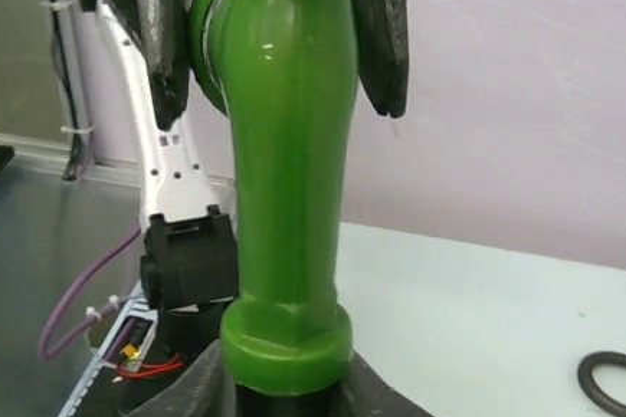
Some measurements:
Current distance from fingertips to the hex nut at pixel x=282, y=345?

4 centimeters.

